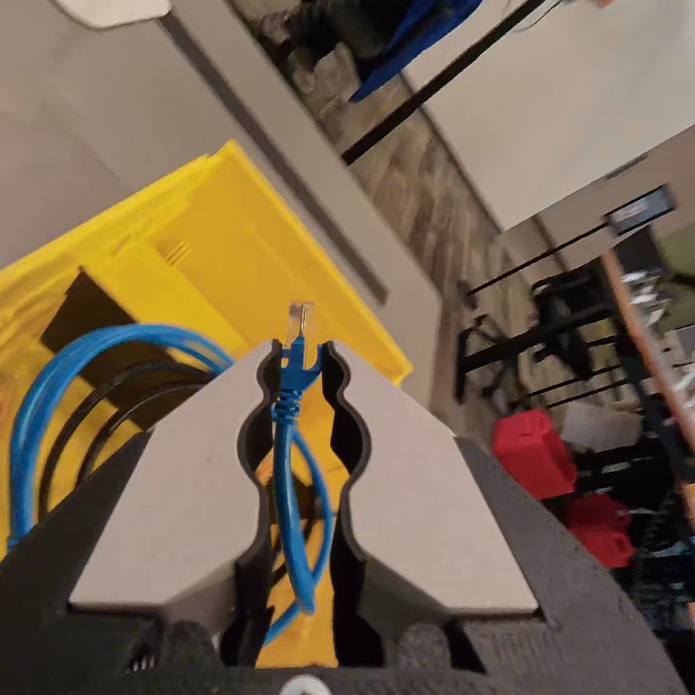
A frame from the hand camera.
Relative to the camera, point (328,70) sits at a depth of 296.7 cm.
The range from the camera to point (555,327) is 241.6 cm.
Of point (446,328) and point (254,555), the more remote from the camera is point (446,328).
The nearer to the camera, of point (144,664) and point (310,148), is point (144,664).
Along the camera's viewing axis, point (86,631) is 5.4 cm out.
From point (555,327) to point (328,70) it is 202.9 cm.
